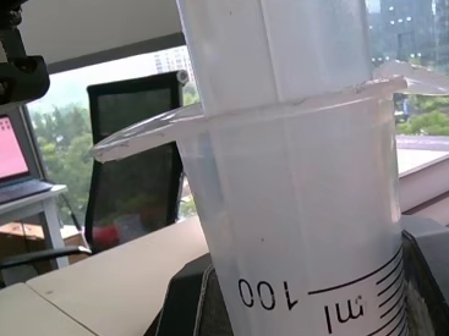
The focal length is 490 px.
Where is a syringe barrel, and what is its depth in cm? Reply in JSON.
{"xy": [294, 187], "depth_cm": 6.9}
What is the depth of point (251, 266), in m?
0.075
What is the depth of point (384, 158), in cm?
7.4
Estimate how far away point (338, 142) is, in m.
0.068
